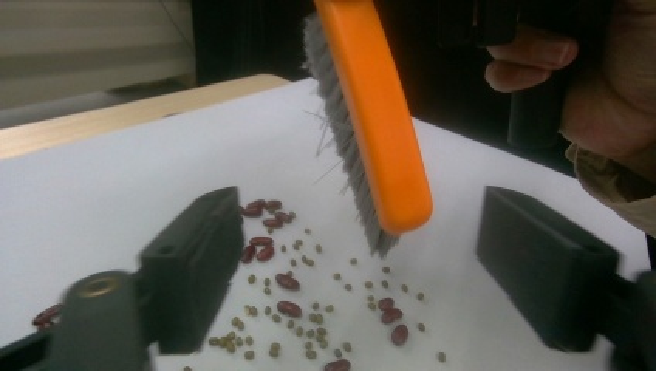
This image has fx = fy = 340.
The distance between the camera and the surface at (498,334) comes out to 222 mm.
The surface at (194,326) sits 66 mm from the camera.
Relative to the camera, the surface at (424,275) sits at a depth of 255 mm.
By my estimate, the surface at (611,243) is 330 mm from the camera.
Between the surface at (194,326) and the surface at (548,240), the distance is 75 mm.
By my estimate, the surface at (548,240) is 70 mm from the camera.
The real-world distance between the surface at (498,334) and the surface at (611,243) is approximately 203 mm.
